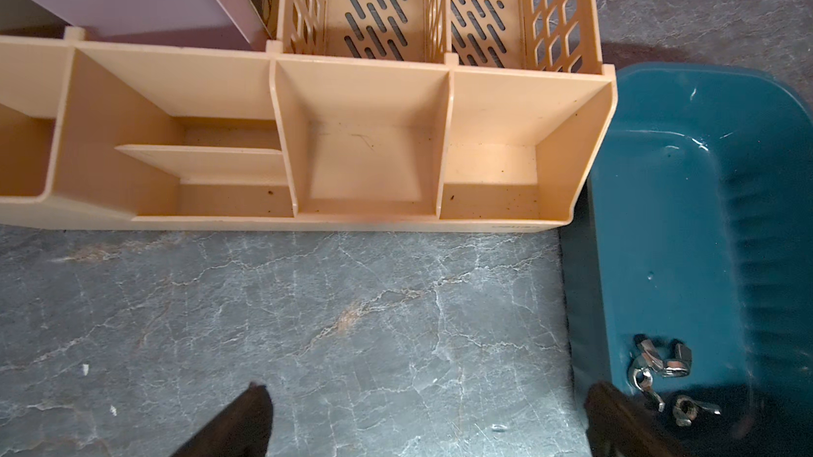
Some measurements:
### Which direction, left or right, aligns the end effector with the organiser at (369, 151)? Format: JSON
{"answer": "left"}

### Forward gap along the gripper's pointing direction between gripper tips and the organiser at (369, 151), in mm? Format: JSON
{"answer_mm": 138}

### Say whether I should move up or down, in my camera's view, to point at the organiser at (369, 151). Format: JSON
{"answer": "up"}

